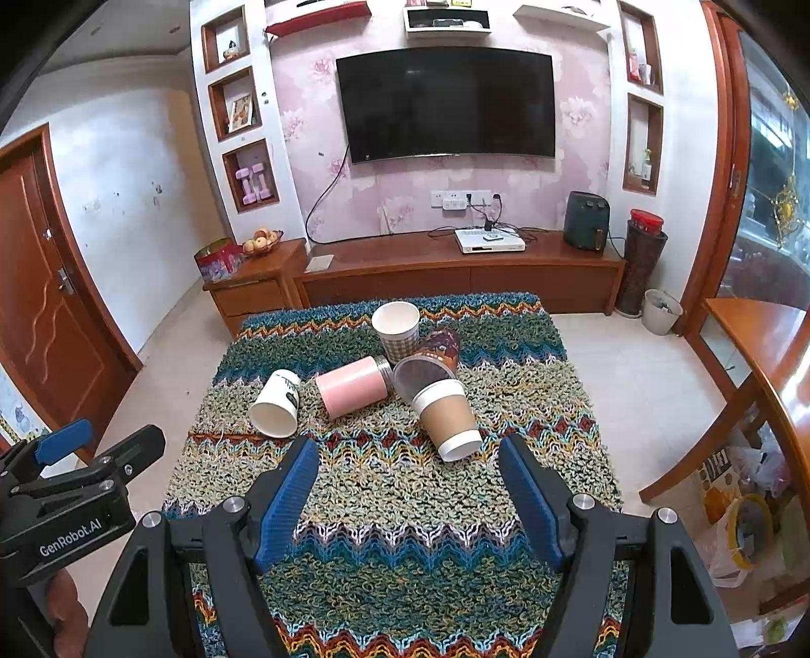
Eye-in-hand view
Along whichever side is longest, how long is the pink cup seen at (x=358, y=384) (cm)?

10.0 cm

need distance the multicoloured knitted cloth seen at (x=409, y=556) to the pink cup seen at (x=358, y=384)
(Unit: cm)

23.0 cm

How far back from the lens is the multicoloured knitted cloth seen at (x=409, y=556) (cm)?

29.2 cm

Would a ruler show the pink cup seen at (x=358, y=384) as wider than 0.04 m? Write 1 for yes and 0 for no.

1

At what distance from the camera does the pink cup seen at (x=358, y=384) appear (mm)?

417 mm

